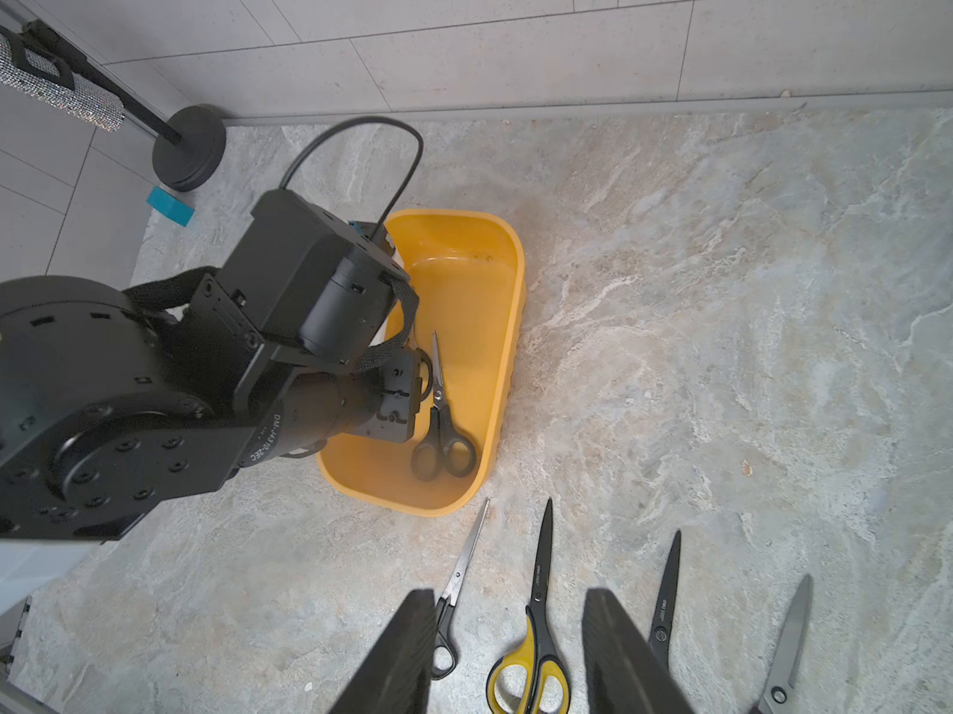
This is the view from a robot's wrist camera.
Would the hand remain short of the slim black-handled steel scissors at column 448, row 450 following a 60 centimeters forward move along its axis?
no
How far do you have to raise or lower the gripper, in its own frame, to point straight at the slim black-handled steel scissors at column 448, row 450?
down: 14.3 centimeters
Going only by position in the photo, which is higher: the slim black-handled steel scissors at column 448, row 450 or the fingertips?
the slim black-handled steel scissors at column 448, row 450
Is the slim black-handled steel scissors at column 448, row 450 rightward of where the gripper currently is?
no
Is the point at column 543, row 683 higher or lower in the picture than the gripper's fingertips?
lower
